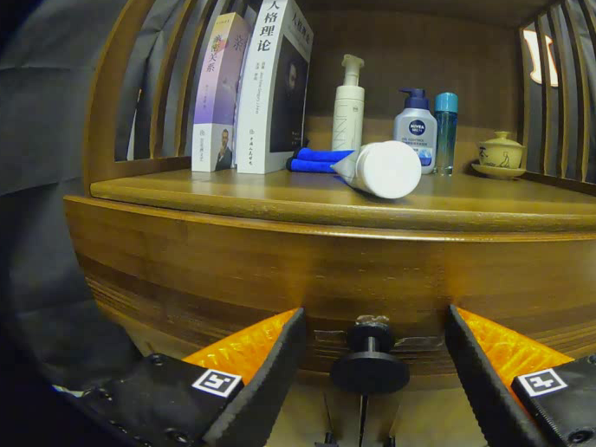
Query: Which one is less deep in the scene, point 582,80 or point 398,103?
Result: Point 582,80.
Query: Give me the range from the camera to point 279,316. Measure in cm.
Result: 14.6 cm.
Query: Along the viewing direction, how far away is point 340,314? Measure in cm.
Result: 14.8 cm.
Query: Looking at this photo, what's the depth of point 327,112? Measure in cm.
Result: 46.8 cm.
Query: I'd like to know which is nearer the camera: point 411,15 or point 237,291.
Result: Point 237,291.
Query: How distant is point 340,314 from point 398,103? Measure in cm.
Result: 43.7 cm.
